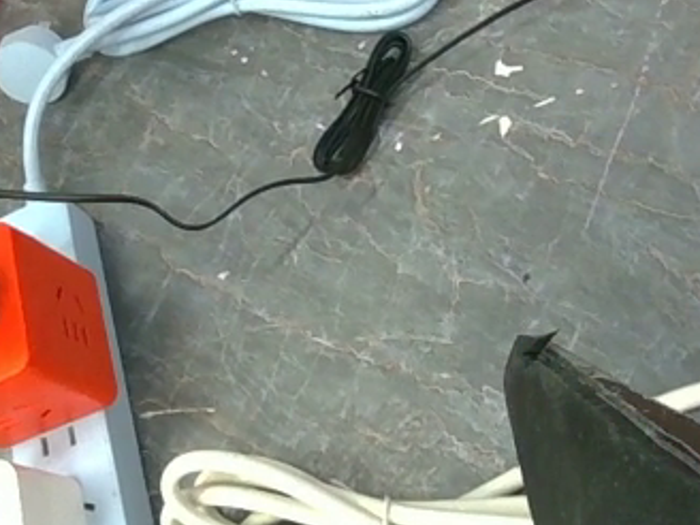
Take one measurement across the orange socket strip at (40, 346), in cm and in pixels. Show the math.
True span: about 7.7 cm
Endpoints: (23, 234), (53, 430)
Apparent span = sqrt((53 - 23)^2 + (430 - 234)^2) = 198 px
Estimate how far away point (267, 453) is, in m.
0.35
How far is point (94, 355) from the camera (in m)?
0.35
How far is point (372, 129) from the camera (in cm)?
37.6
